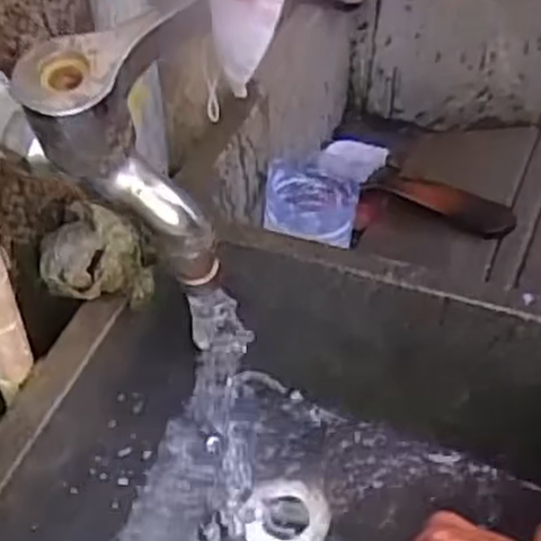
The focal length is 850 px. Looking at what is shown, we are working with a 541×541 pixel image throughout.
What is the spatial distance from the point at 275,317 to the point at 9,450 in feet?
0.642

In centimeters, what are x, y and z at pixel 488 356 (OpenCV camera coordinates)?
(13.0, 5.1, 49.4)

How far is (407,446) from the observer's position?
0.576 metres

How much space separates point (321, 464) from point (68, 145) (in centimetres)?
37.1

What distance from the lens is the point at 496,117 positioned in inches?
31.98

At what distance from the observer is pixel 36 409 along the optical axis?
428 millimetres

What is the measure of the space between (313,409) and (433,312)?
0.466 ft

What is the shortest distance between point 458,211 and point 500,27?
193 mm

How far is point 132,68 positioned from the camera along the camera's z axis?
26.0 centimetres

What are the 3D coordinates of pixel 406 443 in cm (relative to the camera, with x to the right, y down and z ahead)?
(9.4, 12.0, 57.7)

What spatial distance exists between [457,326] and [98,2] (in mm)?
259

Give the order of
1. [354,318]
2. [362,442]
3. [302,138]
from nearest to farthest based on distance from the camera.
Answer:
[354,318]
[362,442]
[302,138]

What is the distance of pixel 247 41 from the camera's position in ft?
1.689

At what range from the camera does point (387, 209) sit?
28.67 inches

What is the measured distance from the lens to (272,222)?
63.6 centimetres

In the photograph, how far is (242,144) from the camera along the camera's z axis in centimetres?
60.7

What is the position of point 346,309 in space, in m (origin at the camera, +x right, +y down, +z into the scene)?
(0.047, 0.024, 0.520)

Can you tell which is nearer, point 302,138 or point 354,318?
point 354,318

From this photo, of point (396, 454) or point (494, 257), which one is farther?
point (494, 257)

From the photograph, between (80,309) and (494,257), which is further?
(494,257)

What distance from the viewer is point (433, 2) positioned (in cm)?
76.7

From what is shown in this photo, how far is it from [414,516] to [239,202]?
0.254 metres

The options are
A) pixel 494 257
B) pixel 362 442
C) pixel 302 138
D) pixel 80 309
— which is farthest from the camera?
pixel 302 138
